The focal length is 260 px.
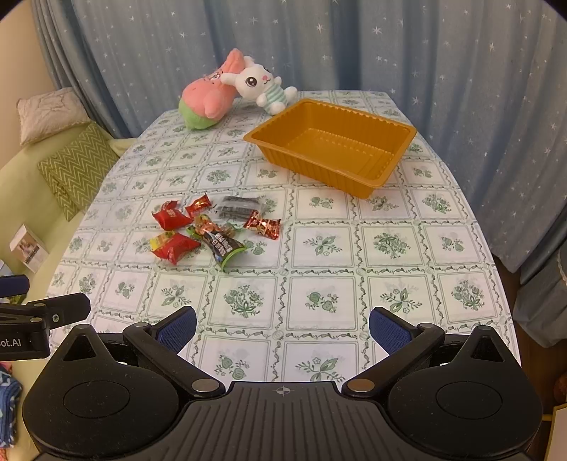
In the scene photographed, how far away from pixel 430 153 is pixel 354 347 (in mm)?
439

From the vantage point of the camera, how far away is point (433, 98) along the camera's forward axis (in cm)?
70.1

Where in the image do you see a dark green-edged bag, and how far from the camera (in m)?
[223,248], 0.358 m

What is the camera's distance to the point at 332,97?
70.7cm

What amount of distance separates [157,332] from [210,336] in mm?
233

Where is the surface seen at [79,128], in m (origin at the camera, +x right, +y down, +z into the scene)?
(-1.093, -0.627, 1.009)

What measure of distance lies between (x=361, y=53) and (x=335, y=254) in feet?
2.429

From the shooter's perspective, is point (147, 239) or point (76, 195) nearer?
point (147, 239)

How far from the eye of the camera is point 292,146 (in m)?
0.534

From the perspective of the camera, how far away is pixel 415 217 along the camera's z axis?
1.256 feet

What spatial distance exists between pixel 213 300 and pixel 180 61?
1.012m

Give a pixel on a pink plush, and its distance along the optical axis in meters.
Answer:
[208, 99], 0.561 meters

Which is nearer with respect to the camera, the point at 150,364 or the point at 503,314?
the point at 150,364

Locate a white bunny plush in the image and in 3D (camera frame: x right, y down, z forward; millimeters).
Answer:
[260,84], at (-55, -404, 582)

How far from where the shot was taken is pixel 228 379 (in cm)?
27.1

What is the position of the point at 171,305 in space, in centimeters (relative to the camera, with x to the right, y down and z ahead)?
(-15.4, 8.4, 33.9)

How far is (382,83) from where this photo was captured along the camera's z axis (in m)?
0.729

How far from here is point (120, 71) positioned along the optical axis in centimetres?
93.9

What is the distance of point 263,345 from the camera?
0.293 meters

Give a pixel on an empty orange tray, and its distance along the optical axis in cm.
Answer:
(331, 142), 53.0 cm

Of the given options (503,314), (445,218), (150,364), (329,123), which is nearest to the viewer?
(150,364)
